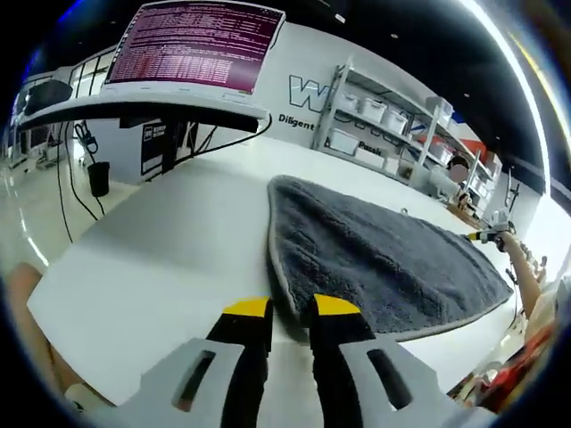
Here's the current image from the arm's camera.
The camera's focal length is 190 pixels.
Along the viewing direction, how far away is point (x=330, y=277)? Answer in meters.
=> 0.151 meters from the camera.
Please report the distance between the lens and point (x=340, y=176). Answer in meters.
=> Point (x=340, y=176) sits about 0.596 meters away.
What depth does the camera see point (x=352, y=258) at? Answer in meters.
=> Close to 0.188 meters.
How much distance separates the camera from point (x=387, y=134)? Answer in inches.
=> 103.2 inches or so.
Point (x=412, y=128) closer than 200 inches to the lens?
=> Yes.
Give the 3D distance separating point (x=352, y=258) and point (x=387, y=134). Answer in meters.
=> I get 3.198 meters.
